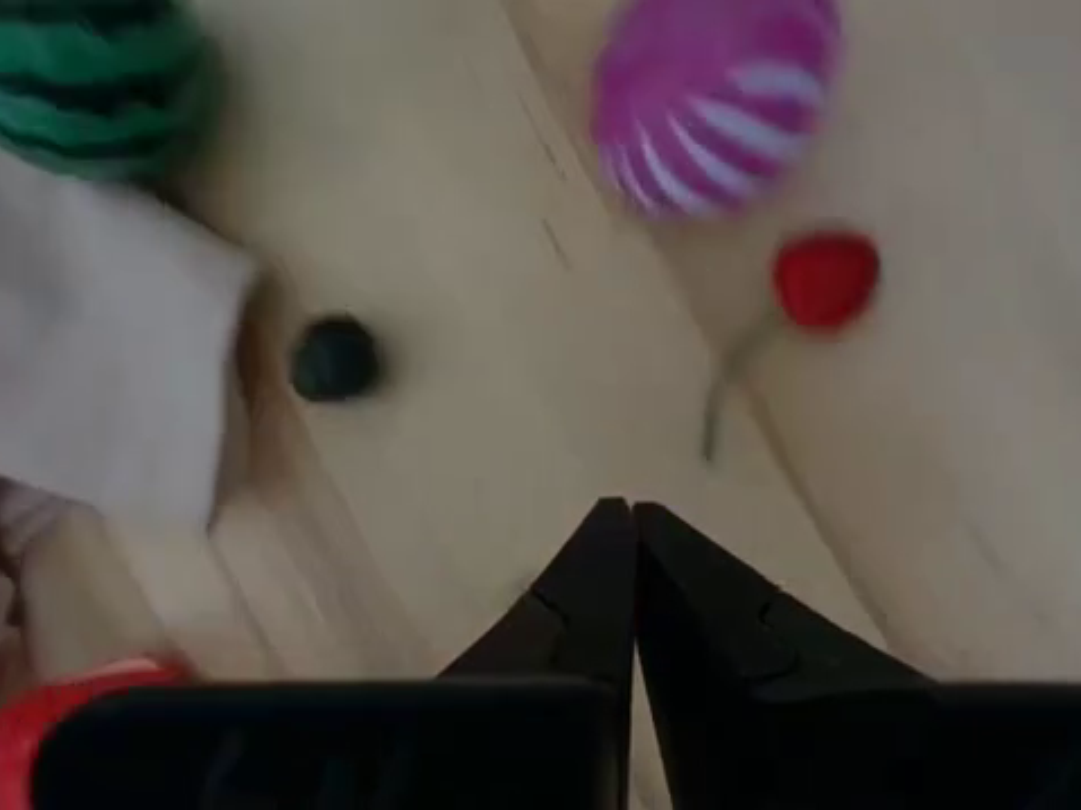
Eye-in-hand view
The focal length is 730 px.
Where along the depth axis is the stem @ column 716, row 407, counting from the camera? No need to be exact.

Estimated at 7in.

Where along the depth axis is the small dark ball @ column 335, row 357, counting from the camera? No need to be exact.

Estimated at 8in.

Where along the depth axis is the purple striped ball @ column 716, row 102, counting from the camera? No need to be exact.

Estimated at 5in.

